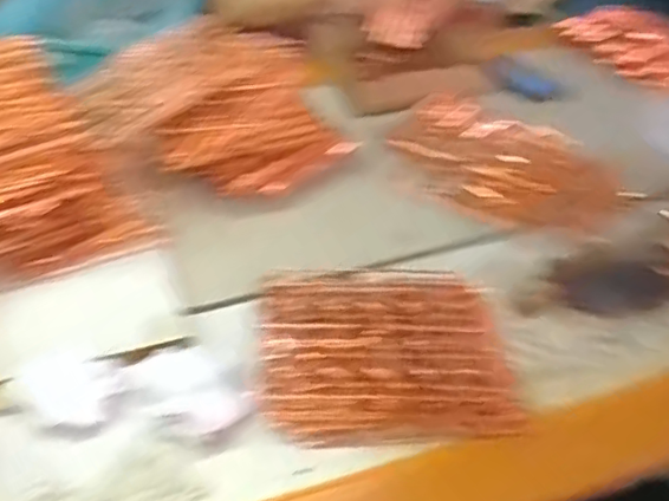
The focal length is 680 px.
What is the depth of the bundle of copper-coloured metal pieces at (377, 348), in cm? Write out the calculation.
Endpoints: (258, 383), (514, 372)
Actual size ≈ 25.9 cm
Size in pixels = √((514 − 258)² + (383 − 372)²) = 256 px
Distance from the camera = focal length × actual size ÷ size in pixels = 680 × 25.9 ÷ 256 = 68.8 cm
